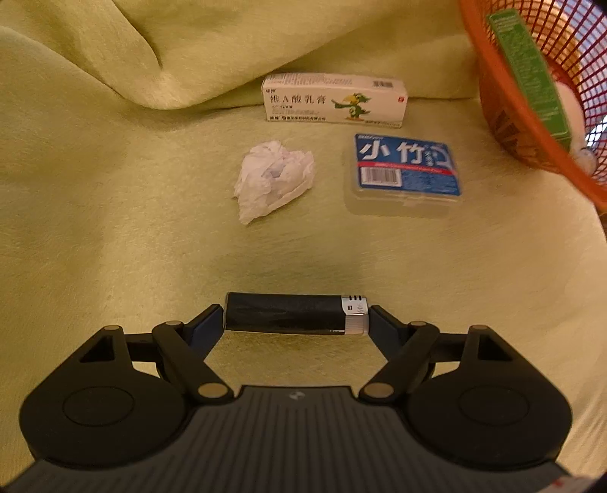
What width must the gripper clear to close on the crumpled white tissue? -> Maybe 0.064 metres.
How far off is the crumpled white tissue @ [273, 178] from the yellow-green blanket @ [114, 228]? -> Estimated: 0.132 metres.
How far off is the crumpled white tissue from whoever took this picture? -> It's roughly 0.192 metres from the lens.
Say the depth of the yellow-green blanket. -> Approximately 0.190 metres.
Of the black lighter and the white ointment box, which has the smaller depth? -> The black lighter is the nearer one.
